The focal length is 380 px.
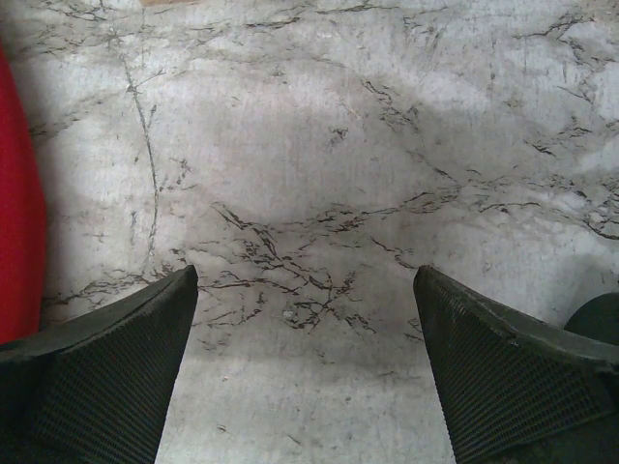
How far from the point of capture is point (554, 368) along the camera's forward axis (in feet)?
0.215

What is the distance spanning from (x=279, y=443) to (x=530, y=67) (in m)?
0.230

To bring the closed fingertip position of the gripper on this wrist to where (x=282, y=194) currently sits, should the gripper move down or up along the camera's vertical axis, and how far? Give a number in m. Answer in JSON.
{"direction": "up", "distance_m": 0.038}

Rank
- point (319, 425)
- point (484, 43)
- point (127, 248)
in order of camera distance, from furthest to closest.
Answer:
point (484, 43) → point (127, 248) → point (319, 425)

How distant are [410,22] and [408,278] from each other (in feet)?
0.477

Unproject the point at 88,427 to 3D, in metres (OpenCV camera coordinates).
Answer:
(-0.046, 0.040, 0.077)

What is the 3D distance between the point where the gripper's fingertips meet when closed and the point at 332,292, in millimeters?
35

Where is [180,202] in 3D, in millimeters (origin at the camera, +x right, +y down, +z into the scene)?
(-66, -16, 191)

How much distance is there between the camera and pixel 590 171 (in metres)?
0.190

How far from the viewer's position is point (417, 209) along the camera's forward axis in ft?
0.615

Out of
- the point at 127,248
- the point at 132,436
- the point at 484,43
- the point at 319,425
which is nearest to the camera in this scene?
the point at 132,436

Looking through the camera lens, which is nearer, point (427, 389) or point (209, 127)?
point (427, 389)

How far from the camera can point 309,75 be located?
0.677ft

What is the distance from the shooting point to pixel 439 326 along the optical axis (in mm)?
123

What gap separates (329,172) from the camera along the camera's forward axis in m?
0.193

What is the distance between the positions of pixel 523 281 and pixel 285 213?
4.65 inches

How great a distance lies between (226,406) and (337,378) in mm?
50

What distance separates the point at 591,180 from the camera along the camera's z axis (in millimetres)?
189

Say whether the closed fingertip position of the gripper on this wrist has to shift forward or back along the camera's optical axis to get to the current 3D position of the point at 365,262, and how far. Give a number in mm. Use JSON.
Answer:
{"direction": "forward", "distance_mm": 33}

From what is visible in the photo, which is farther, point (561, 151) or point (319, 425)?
point (561, 151)

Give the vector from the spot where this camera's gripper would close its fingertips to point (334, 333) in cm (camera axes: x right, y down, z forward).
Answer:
(1.6, 2.8, 2.5)

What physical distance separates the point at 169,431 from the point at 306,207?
0.390ft

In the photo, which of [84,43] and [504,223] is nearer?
[504,223]

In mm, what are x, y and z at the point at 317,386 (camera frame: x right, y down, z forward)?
(3, 68, 169)

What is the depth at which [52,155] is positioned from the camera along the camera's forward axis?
0.198 m

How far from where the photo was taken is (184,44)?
213mm
